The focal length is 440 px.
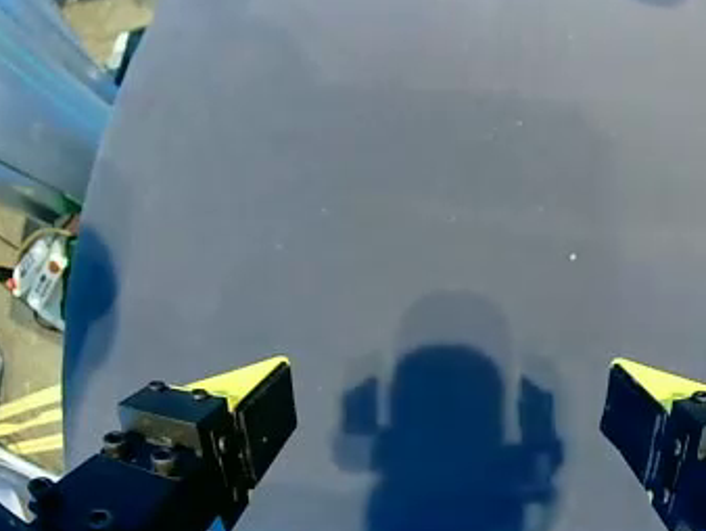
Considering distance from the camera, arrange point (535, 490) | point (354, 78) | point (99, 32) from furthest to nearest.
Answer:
point (99, 32) > point (354, 78) > point (535, 490)

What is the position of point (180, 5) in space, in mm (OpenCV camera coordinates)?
(-189, -247, 364)

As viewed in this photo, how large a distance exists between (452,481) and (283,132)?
10.28 inches

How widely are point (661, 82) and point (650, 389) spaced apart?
0.287 m

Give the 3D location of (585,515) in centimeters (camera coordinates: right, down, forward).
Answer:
(13.5, 16.7, 22.1)

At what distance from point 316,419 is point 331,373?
32 mm

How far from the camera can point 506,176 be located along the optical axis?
265mm

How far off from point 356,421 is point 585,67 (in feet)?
0.956

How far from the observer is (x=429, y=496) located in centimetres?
24.8

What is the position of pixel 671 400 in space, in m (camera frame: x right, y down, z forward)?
(0.060, 0.029, 0.067)

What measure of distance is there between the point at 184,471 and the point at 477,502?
228 millimetres

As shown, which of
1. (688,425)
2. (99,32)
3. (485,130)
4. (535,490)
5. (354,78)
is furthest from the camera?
(99,32)

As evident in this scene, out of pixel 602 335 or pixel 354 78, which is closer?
pixel 602 335

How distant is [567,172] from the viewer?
25.5cm

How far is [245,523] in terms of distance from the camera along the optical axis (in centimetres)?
27.3

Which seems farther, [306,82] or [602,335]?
[306,82]

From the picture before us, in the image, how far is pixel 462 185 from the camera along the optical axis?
0.271m

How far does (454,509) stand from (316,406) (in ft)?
0.354

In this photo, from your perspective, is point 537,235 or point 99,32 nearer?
point 537,235

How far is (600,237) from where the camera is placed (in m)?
0.244

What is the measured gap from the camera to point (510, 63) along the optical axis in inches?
10.84

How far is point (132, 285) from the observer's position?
31.9 cm

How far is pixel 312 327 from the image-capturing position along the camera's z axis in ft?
0.920
